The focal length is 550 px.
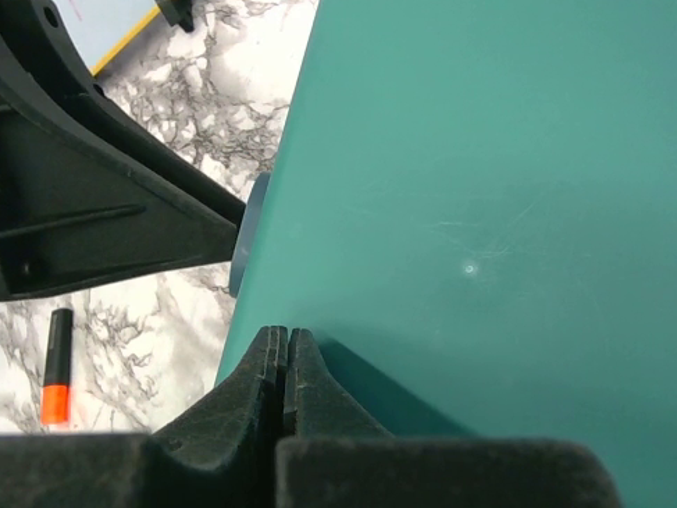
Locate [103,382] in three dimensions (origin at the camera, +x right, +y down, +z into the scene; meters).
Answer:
(-0.203, 0.110, 0.456)

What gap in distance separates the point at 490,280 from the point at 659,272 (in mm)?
33

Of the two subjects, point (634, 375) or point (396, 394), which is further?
point (396, 394)

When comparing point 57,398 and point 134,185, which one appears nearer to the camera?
point 134,185

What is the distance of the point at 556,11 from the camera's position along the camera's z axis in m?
0.128

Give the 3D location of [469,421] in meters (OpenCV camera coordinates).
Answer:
(0.029, 0.038, 0.123)

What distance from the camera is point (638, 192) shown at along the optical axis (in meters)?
0.113

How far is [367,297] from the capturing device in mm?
144

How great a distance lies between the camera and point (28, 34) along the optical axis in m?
0.198

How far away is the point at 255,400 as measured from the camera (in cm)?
9.0

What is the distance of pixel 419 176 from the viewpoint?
0.474 ft

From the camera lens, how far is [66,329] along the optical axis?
1.630ft

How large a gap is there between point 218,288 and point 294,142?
0.816 ft

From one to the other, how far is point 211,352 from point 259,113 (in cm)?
18.3

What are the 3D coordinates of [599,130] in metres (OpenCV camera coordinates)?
(0.055, -0.026, 0.118)

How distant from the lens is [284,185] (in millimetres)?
169

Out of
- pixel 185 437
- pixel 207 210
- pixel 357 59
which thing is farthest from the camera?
pixel 207 210

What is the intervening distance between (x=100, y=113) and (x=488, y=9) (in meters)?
0.144

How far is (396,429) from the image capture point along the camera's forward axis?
0.131m

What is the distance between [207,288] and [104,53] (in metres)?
0.277

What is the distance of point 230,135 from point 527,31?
32.7cm

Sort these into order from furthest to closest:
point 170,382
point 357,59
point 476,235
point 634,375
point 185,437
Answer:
point 170,382 > point 357,59 > point 476,235 > point 634,375 > point 185,437
